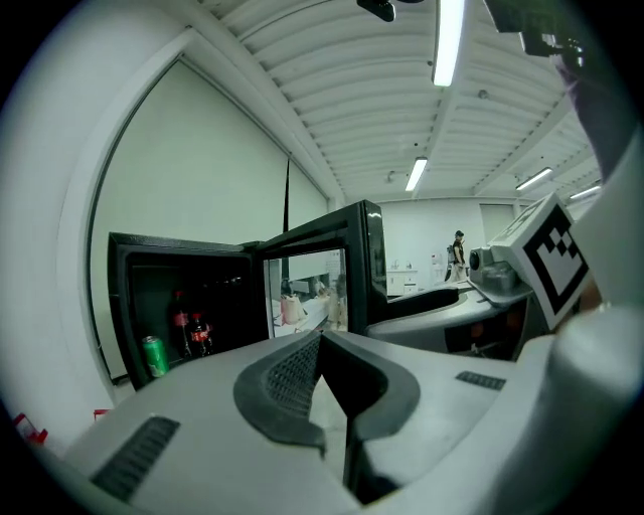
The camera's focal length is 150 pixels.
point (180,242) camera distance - 0.9 ft
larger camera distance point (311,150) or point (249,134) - point (311,150)
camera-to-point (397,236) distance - 13.8 ft
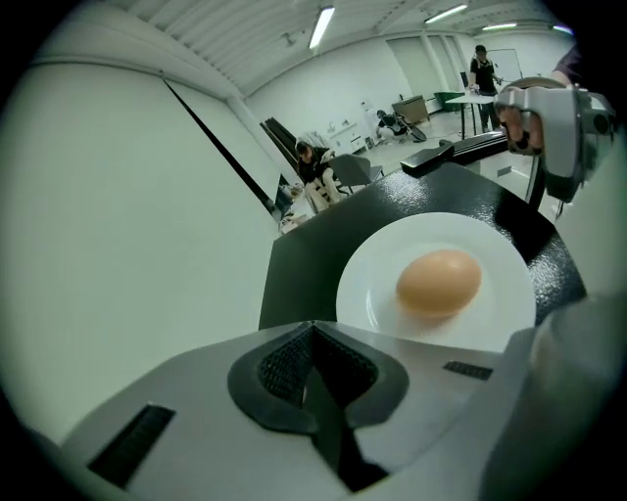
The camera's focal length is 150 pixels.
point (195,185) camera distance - 2.3 ft
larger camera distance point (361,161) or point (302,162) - point (302,162)
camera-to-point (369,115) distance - 10.4 ft
